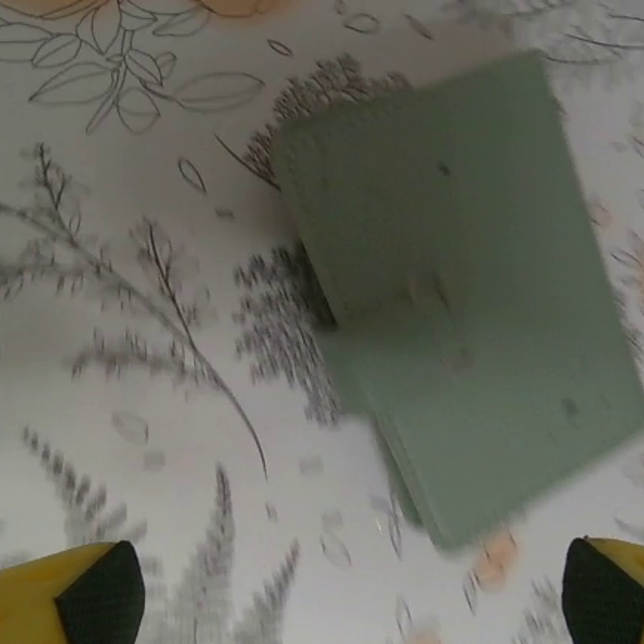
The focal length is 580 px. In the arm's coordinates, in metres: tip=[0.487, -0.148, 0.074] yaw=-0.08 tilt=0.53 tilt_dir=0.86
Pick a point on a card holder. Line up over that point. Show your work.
Card holder: pixel (470, 296)
Going straight down, the gripper lands at: (282, 489)
Gap right in the picture ≈ 0.042 m
Gap up in the picture ≈ 0.047 m
Picture right, in the arm's axes = (cos(yaw), sin(yaw)) = (cos(-0.08), sin(-0.08)) = (0.997, -0.080)
Picture up, in the arm's axes = (-sin(yaw), cos(yaw)) = (0.080, 0.997)
Move = gap right · picture right + gap up · picture up = 0.042 · (0.997, -0.080) + 0.047 · (0.080, 0.997) = (0.046, 0.043) m
Target = tip + move = (0.487, -0.148) + (0.046, 0.043) = (0.533, -0.105) m
Distance to move = √(0.046² + 0.043²) = 0.063 m
Lined up before moving (within 0.02 m)? 0.063 ≥ 0.02, so no
